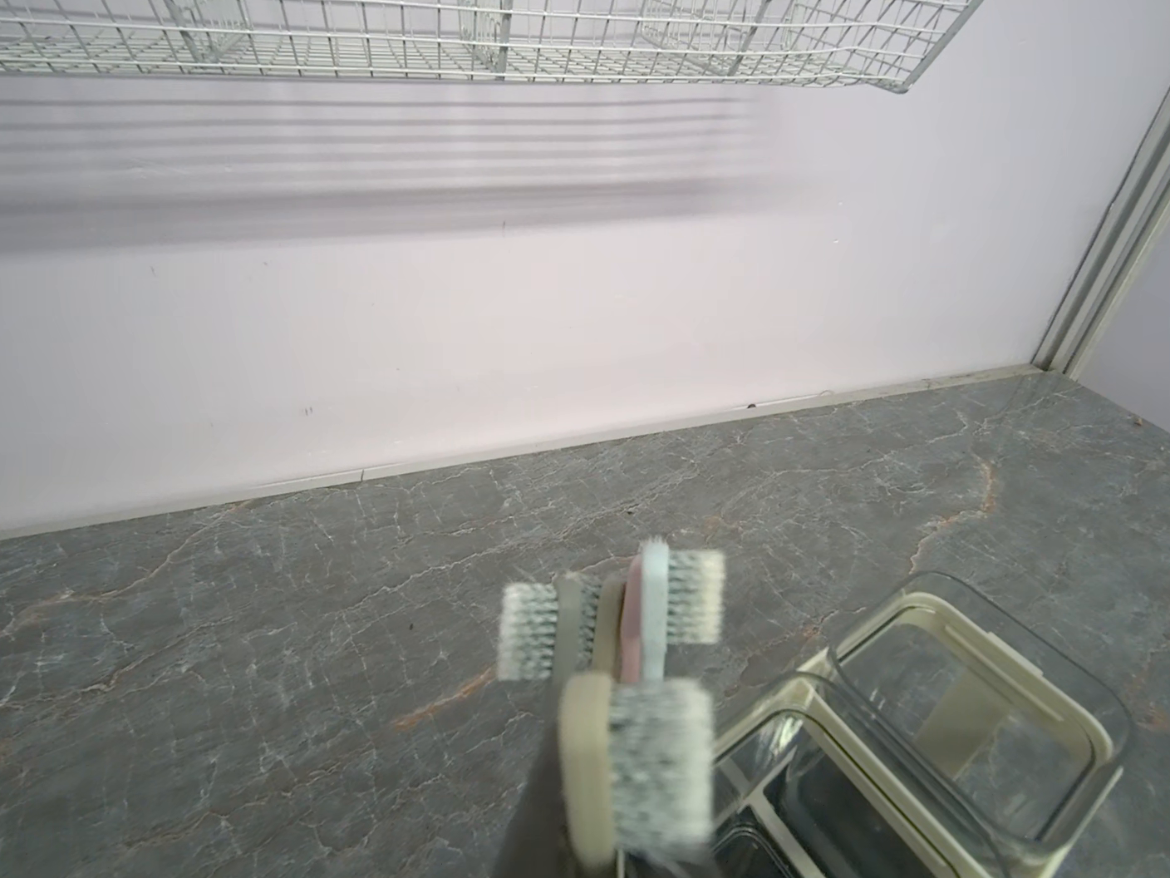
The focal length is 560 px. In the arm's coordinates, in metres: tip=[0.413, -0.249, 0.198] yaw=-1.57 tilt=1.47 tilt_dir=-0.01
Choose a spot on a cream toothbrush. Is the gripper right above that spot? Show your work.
Cream toothbrush: pixel (585, 772)
Where the gripper would land: (591, 752)
Offset right in the picture ≈ -0.002 m
Offset up in the picture ≈ -0.017 m
Picture right, in the arm's axes = (cos(yaw), sin(yaw)) = (cos(-1.57), sin(-1.57)) = (0.001, -1.000)
Picture up, in the arm's axes = (-sin(yaw), cos(yaw)) = (1.000, 0.001)
Move = offset right * picture right + offset up * picture up = -0.002 * (0.001, -1.000) + (-0.017) * (1.000, 0.001) = (-0.017, 0.002) m
New position = tip + move = (0.413, -0.249) + (-0.017, 0.002) = (0.396, -0.247) m
Distance to move = sqrt((-0.017)^2 + 0.002^2) = 0.017 m
Lined up (within 0.02 m)? 0.017 < 0.02, so yes
